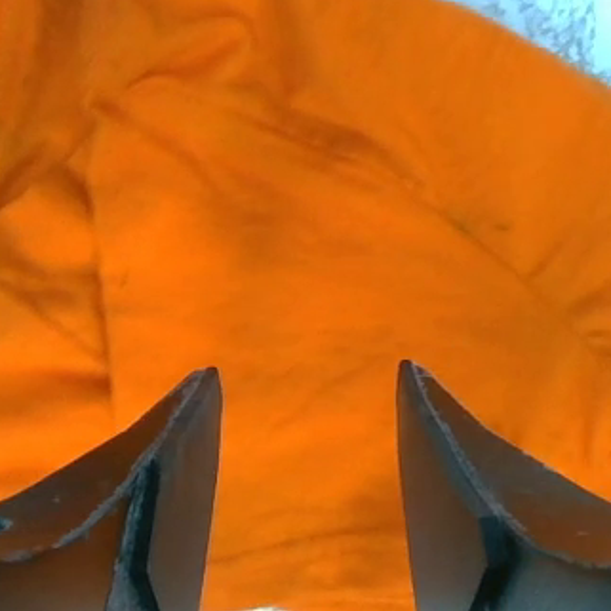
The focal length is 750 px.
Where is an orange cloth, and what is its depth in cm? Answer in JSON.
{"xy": [208, 139], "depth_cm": 21.4}
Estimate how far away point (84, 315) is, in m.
0.218
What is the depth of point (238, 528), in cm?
24.3
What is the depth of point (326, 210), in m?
0.225
